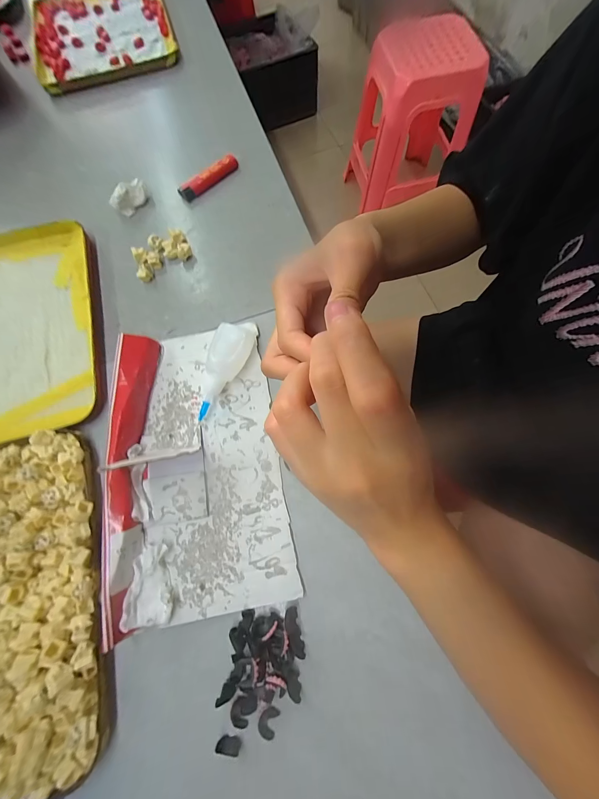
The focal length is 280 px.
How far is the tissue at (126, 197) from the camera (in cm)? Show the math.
Opposite edges: (113, 209), (144, 183)
True size ≈ 4.6 cm
Size in pixels = √((144 − 113)² + (209 − 183)²) = 40 px
Depth = focal length × true size ÷ size in pixels = 280 × 4.6 ÷ 40 = 32.2 cm
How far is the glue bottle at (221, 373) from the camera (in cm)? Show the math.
Opposite edges: (249, 322), (199, 422)
True size ≈ 10.1 cm
Size in pixels = √((249 − 199)² + (422 − 322)²) = 112 px
Depth = focal length × true size ÷ size in pixels = 280 × 10.1 ÷ 112 = 25.2 cm
